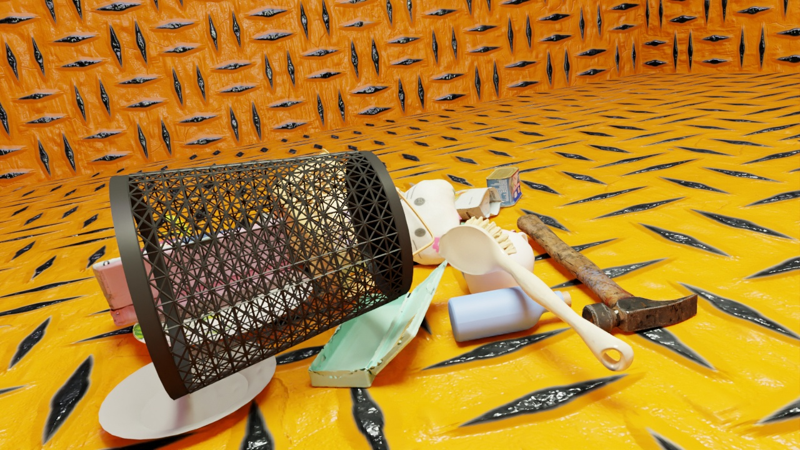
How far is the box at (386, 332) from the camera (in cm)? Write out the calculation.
Endpoints: (445, 261), (332, 386)
Actual size ≈ 18.8 cm
Size in pixels = √((445 - 332)² + (386 - 261)²) = 169 px
Focal length ≈ 570 px
Distance = focal length · actual size / size in pixels = 570 · 18.8 / 169 = 63.4 cm
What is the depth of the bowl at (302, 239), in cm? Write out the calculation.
Endpoints: (256, 219), (339, 249)
Actual size ≈ 14.3 cm
Size in pixels = √((339 - 256)² + (249 - 219)²) = 88 px
Distance = focal length · actual size / size in pixels = 570 · 14.3 / 88 = 92.6 cm
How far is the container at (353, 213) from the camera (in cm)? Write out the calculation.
Endpoints: (344, 152), (344, 291)
Actual size ≈ 19.0 cm
Size in pixels = 291 - 152 = 139 px
Distance = focal length · actual size / size in pixels = 570 · 19.0 / 139 = 77.9 cm
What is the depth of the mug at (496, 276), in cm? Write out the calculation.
Endpoints: (524, 233), (470, 293)
Actual size ≈ 10.3 cm
Size in pixels = √((524 - 470)² + (293 - 233)²) = 81 px
Distance = focal length · actual size / size in pixels = 570 · 10.3 / 81 = 72.5 cm
